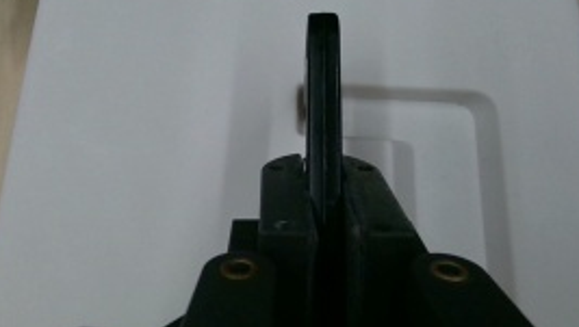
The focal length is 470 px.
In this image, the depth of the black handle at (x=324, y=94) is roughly ninety-nine millimetres.
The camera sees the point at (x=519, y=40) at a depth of one hundred sixty-three millimetres.
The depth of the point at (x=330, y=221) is ninety-one millimetres.
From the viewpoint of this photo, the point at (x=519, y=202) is one hundred forty-eight millimetres away.
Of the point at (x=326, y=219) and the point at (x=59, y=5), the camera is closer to the point at (x=326, y=219).
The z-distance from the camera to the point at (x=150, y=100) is one hundred forty-nine millimetres.
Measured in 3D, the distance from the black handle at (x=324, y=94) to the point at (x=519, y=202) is eighty-four millimetres.
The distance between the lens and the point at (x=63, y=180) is one hundred forty-one millimetres.
